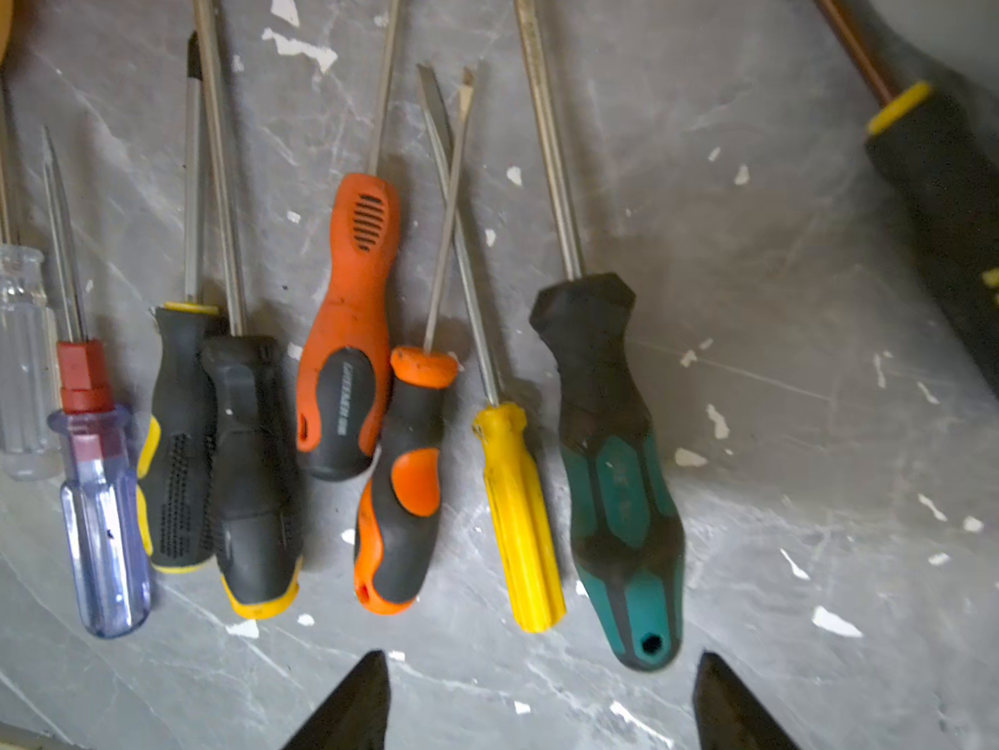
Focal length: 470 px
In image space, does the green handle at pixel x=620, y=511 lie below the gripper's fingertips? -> No.
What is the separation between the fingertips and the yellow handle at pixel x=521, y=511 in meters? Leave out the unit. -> 0.060
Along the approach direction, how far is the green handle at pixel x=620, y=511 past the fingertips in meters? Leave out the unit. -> 0.041
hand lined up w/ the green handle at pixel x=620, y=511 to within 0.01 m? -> No.
